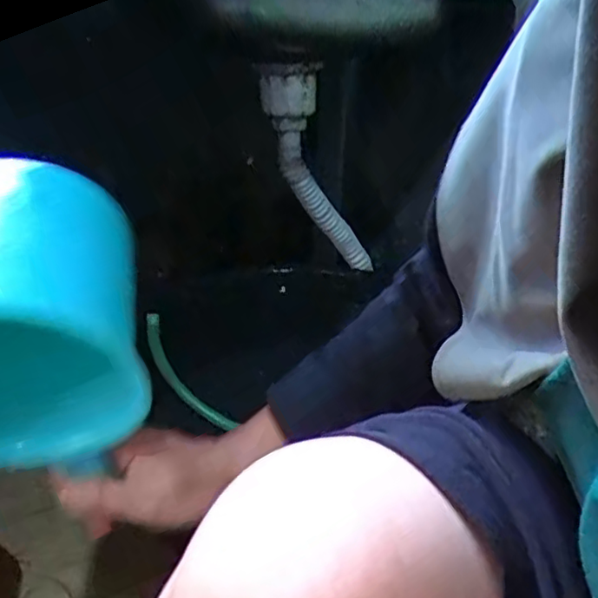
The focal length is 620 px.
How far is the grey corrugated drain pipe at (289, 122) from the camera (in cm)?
88.6
